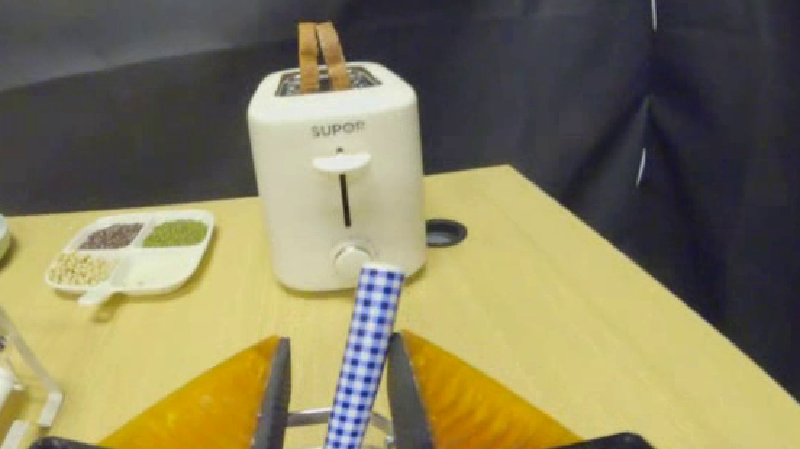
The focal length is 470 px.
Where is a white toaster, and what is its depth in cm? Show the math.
Location: (336, 149)
Edge pixels: (257, 185), (421, 167)
Span in pixels = √((421 - 257)² + (185 - 167)²) = 165 px
True span ≈ 11.5 cm
Distance from the camera = focal length × true span / span in pixels = 470 × 11.5 / 165 = 32.8 cm
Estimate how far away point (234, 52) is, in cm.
60.7
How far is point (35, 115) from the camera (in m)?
0.591
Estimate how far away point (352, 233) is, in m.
0.326
